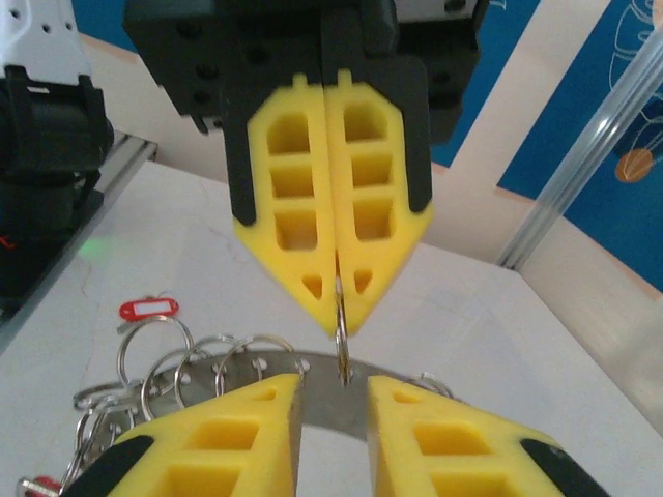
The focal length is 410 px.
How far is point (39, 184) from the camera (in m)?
0.338
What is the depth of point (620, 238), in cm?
66.6
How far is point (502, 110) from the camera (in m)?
0.701
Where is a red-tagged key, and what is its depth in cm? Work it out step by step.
Location: (137, 310)
Opposite edges: (119, 313), (177, 304)
Size in pixels = √((177 − 119)² + (313 − 304)²) = 59 px
True size ≈ 4.8 cm
Distance from the camera = focal length × true size ÷ size in pixels = 410 × 4.8 ÷ 59 = 33.4 cm
